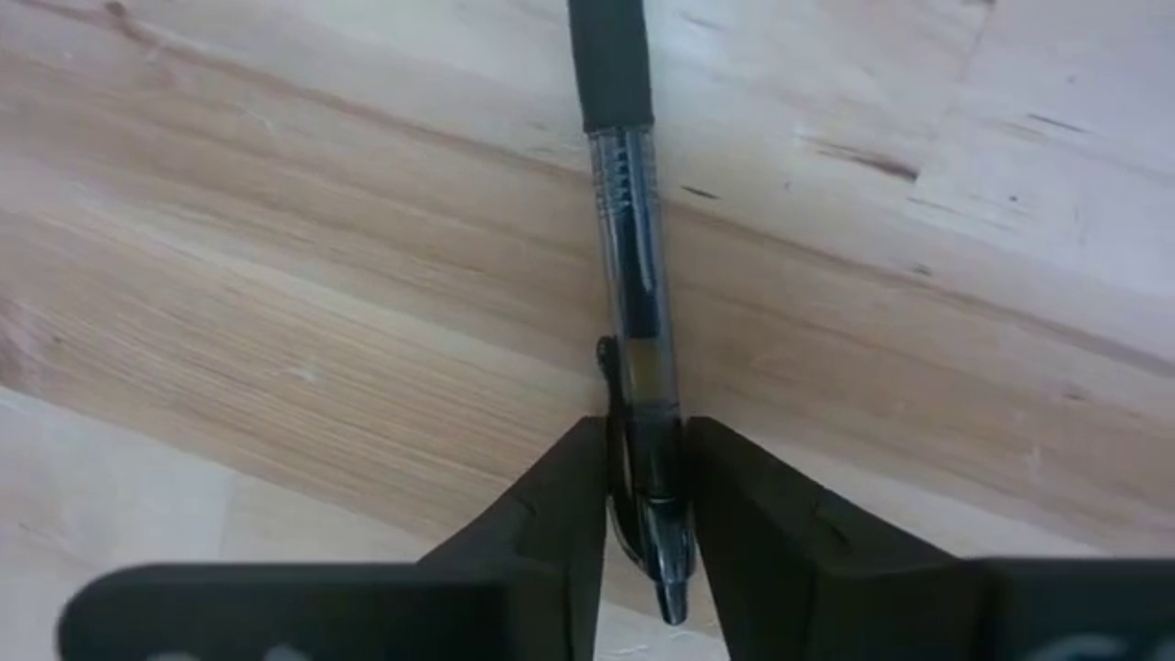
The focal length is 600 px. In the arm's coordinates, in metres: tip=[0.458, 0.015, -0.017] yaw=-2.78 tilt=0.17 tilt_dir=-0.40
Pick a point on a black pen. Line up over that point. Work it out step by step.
Black pen: at (628, 331)
Where the gripper would land: (647, 433)
Offset right in the picture ≈ -0.003 m
Offset up in the picture ≈ 0.024 m
Picture right, in the arm's axes = (cos(yaw), sin(yaw)) = (cos(-2.78), sin(-2.78)) = (-0.935, -0.354)
Picture up, in the arm's axes = (-sin(yaw), cos(yaw)) = (0.354, -0.935)
Move = offset right × picture right + offset up × picture up = -0.003 × (-0.935, -0.354) + 0.024 × (0.354, -0.935) = (0.011, -0.021) m
New position = tip + move = (0.458, 0.015) + (0.011, -0.021) = (0.469, -0.006) m
Distance to move = √(0.011² + (-0.021)²) = 0.024 m
Lined up before the move (within 0.02 m)? 0.024 ≥ 0.02, so no
